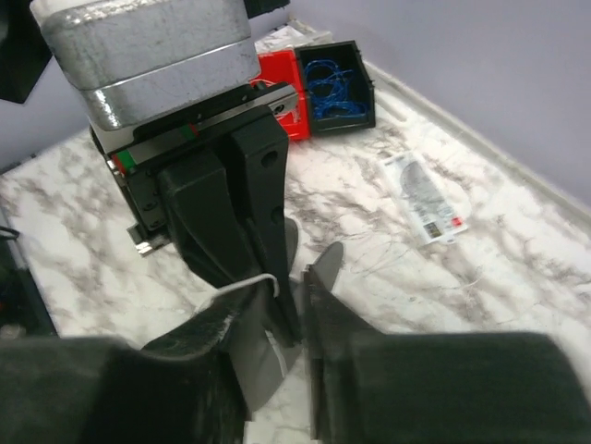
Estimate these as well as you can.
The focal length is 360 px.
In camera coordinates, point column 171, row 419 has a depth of 6.2 centimetres.
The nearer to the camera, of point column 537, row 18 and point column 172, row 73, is point column 172, row 73.
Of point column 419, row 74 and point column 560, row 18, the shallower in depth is point column 560, row 18.
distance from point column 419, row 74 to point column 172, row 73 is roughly 71.6 centimetres
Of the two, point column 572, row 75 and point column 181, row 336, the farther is point column 572, row 75.
